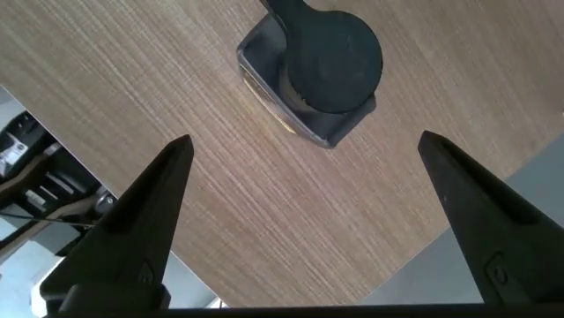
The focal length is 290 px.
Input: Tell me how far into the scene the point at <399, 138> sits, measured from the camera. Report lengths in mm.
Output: about 235 millimetres
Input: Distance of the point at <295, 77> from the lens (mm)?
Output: about 85 millimetres
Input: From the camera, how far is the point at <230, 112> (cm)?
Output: about 21.5 centimetres
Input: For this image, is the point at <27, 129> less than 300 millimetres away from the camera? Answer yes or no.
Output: no
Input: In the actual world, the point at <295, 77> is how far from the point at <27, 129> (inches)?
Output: about 33.5 inches
